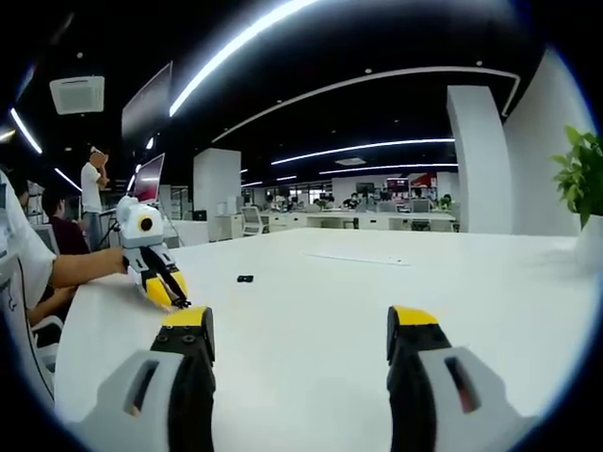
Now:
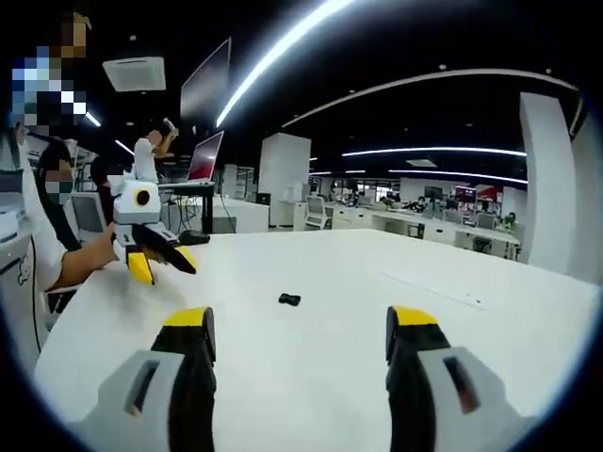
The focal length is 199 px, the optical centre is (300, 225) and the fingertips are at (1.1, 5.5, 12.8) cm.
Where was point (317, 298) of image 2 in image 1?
[279, 286]
